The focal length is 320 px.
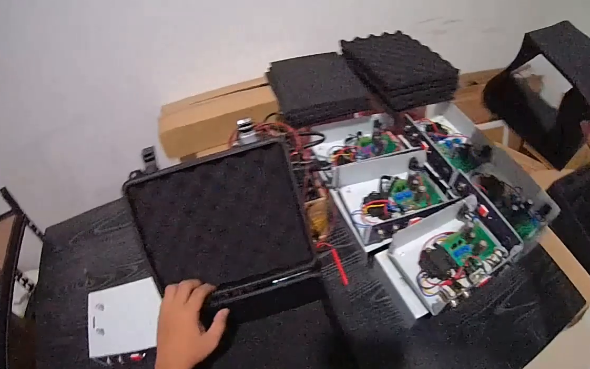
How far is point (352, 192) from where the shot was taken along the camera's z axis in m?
0.626

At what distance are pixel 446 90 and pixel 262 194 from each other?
50.2cm

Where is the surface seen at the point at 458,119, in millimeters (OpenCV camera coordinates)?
(405, -162, 719)

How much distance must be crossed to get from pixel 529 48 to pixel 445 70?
1.320 feet

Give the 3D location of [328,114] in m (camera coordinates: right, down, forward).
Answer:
(0.074, -0.159, 0.715)

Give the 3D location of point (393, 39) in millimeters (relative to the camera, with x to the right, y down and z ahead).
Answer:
(252, -383, 759)

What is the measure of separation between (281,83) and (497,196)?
1.873 ft

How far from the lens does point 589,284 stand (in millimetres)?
467

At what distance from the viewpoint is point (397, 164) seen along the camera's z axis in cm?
63.6

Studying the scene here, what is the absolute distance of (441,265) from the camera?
0.500 m

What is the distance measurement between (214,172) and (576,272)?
30.26 inches

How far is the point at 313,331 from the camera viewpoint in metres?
0.525

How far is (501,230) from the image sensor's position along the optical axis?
1.716 feet

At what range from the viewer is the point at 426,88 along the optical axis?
67.5cm

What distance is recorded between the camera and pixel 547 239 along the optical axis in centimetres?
55.2

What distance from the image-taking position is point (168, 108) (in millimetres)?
1048
